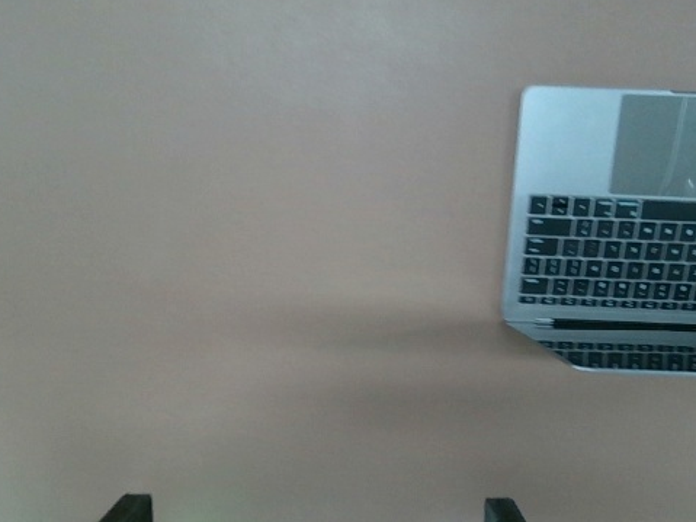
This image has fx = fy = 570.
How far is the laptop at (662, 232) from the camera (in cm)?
49.7
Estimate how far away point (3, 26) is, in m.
0.482
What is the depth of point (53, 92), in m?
0.495
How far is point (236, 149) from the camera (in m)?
0.503
